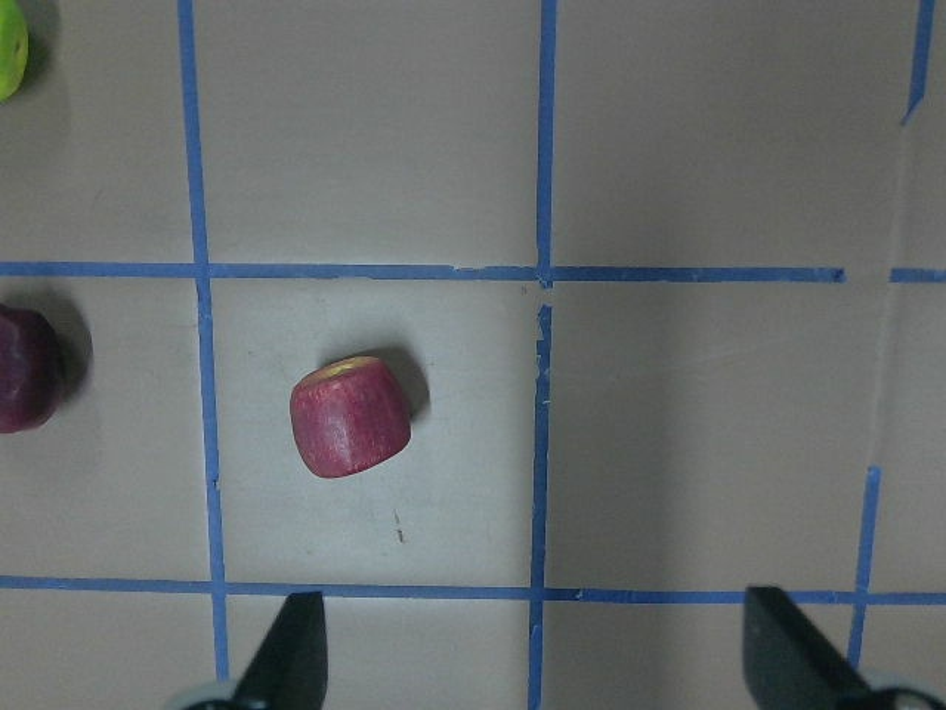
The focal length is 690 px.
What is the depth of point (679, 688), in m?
0.53
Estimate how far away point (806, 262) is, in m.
0.47
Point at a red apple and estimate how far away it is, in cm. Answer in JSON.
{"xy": [349, 420], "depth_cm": 44.1}
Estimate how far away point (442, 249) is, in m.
0.47
